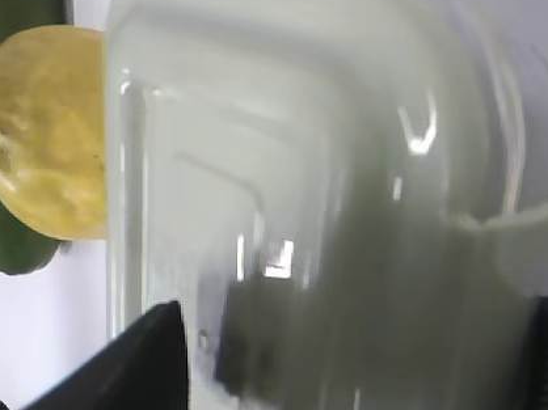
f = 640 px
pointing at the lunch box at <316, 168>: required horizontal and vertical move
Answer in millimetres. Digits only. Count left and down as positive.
5, -40

